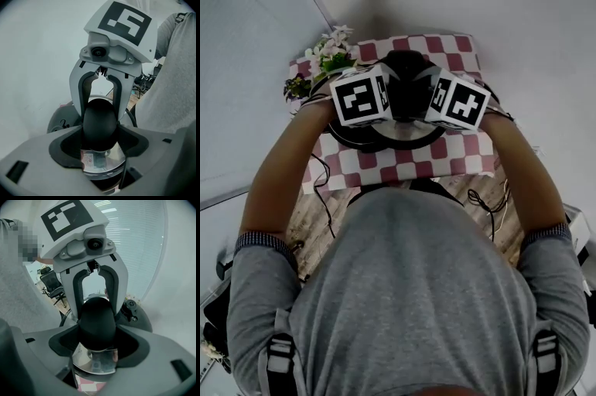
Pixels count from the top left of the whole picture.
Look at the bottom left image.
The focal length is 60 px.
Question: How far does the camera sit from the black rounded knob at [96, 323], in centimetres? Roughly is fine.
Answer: Roughly 10 centimetres.

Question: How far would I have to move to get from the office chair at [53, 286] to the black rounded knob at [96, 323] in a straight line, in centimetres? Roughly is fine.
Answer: They're about 206 centimetres apart.

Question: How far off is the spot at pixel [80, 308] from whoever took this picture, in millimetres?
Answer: Roughly 103 millimetres from the viewpoint.

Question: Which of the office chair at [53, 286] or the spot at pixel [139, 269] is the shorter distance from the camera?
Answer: The spot at pixel [139, 269] is closest.

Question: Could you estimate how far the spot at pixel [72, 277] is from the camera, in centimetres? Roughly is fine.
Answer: 8 centimetres from the camera.

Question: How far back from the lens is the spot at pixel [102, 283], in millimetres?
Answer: Approximately 752 millimetres.

